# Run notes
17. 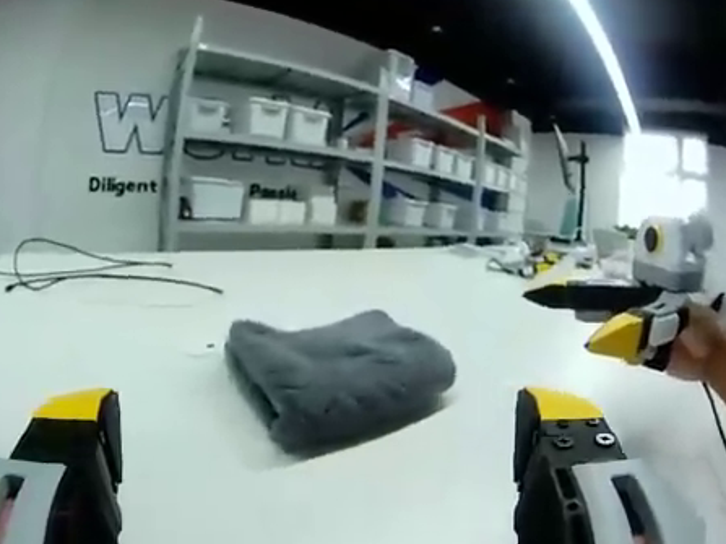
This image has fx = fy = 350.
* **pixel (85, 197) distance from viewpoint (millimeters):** 1747
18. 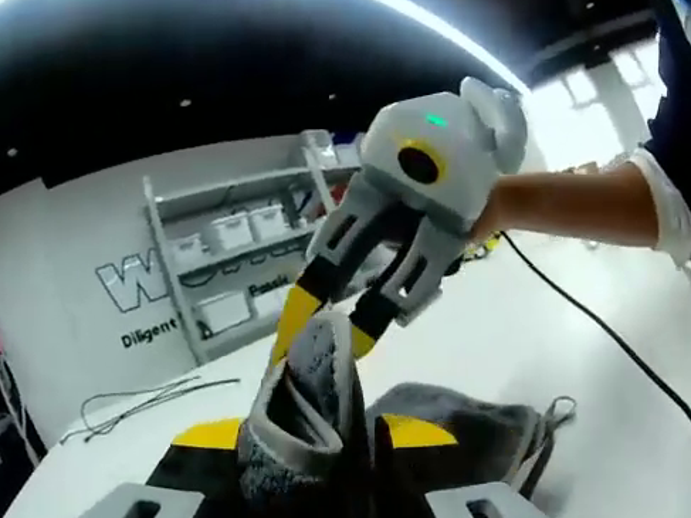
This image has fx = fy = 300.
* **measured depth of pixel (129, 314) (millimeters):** 1993
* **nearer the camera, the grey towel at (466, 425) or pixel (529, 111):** grey towel at (466, 425)
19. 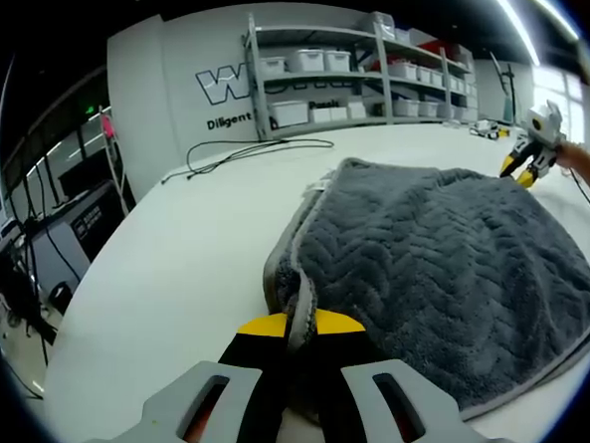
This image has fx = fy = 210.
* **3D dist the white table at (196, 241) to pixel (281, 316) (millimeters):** 175
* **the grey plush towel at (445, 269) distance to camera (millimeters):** 110
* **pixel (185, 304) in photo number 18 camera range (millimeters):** 1871
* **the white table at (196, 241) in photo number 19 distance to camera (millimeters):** 234
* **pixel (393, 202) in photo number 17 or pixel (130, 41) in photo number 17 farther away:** pixel (393, 202) in photo number 17
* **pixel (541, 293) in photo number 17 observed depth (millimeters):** 321
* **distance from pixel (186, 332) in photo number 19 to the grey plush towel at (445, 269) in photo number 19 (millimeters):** 183
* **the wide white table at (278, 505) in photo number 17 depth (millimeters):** 184
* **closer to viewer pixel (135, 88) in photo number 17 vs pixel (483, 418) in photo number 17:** pixel (483, 418) in photo number 17
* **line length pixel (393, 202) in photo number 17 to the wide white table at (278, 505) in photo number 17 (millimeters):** 3243
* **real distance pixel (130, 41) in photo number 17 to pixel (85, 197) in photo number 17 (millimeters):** 1213
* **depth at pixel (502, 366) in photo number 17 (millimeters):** 428
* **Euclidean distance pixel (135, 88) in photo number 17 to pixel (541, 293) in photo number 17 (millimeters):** 2644
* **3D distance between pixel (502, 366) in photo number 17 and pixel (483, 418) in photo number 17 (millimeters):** 136
